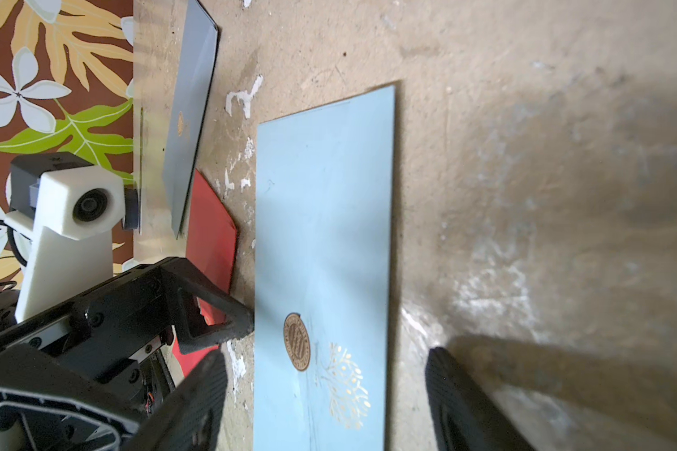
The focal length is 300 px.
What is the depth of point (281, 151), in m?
0.17
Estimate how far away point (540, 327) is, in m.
0.07
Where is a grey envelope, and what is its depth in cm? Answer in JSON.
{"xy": [199, 27], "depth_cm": 27.7}
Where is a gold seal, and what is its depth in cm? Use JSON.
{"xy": [298, 346], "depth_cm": 15.9}
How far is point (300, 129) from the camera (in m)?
0.15
